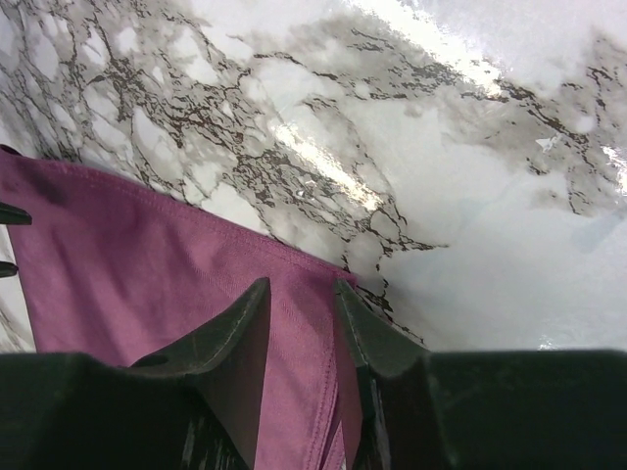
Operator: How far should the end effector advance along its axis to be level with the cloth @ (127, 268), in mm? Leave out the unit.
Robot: 49
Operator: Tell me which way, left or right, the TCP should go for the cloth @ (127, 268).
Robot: left
